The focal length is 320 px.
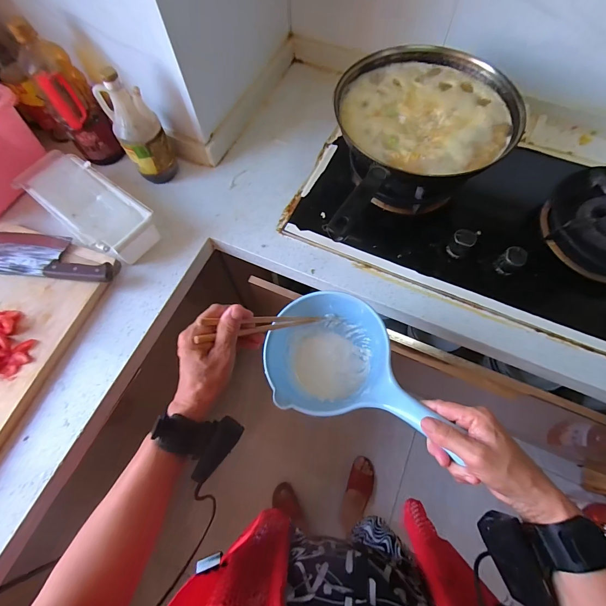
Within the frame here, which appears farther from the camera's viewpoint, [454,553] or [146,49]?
[146,49]

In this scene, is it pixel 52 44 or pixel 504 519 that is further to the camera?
pixel 52 44

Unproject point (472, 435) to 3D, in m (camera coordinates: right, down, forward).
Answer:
(0.176, 0.137, 0.333)

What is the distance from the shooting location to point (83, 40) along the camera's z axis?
0.590 metres

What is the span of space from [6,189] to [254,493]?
1113 mm

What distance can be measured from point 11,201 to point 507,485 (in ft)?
3.263

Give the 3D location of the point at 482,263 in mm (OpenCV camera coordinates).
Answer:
(338, -74, 605)

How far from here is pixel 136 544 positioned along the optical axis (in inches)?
12.03

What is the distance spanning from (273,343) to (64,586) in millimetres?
315

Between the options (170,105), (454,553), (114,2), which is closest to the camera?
(454,553)

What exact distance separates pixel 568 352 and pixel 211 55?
0.852 meters

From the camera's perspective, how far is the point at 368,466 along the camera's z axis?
1135 millimetres

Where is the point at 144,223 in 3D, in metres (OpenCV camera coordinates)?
(-0.292, -0.146, 0.591)

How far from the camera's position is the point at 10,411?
1.638ft

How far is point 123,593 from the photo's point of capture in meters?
0.297

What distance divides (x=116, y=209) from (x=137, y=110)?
18.3 centimetres

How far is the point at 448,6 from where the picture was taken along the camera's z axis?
0.662 metres

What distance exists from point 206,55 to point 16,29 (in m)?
0.298

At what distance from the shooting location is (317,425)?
1220 millimetres

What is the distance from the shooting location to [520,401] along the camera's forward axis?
107.5 cm

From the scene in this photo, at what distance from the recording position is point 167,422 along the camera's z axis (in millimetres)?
332

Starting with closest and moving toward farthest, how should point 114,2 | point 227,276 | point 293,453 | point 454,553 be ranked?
point 454,553 → point 114,2 → point 227,276 → point 293,453

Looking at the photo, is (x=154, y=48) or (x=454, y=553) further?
(x=154, y=48)
